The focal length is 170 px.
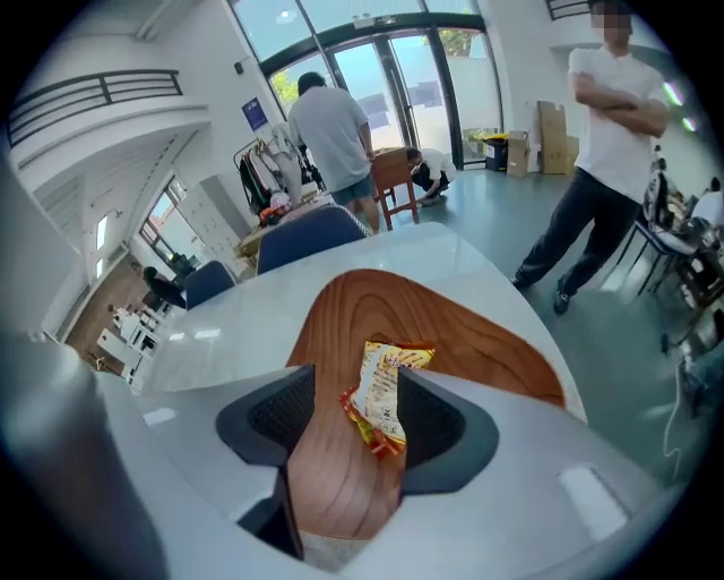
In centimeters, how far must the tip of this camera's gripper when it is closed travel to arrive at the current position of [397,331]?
8.8

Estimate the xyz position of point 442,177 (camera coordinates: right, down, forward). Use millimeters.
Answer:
(974, -1247, 1681)

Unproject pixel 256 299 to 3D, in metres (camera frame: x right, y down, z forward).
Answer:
(-0.257, 0.037, 0.391)

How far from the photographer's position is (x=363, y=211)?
1.471 m

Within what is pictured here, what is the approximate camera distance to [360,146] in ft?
3.615

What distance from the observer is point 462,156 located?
2249mm

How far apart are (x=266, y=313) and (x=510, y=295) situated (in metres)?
0.438

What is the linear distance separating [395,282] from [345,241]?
278mm

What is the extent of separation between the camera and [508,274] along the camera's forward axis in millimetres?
970

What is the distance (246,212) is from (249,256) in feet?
5.210

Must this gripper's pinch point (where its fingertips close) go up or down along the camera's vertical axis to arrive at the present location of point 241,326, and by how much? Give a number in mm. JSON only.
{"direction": "down", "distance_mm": 43}

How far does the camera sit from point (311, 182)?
196.1 cm

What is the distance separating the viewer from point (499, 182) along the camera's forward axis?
5.977ft

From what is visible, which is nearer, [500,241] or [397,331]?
[397,331]

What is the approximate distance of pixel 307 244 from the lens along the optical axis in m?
0.448

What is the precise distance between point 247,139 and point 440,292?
3329mm

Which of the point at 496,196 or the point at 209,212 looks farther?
the point at 209,212

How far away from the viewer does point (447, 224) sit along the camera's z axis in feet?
5.067

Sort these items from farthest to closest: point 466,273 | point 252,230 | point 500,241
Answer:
point 252,230 > point 500,241 > point 466,273

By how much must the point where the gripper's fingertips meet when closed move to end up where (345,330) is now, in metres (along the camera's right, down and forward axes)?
(-0.008, -0.001, 0.086)

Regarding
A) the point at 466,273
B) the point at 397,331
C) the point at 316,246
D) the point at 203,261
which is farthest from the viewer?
the point at 203,261

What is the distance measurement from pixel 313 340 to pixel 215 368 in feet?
0.937

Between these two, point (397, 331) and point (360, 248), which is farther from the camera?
point (360, 248)

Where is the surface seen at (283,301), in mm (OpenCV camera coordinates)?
(-161, 37, 347)

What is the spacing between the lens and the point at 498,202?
5.051ft

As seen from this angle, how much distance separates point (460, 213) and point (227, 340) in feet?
6.875

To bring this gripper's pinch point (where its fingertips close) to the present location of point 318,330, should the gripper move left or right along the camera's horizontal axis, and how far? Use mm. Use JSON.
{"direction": "left", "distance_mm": 41}
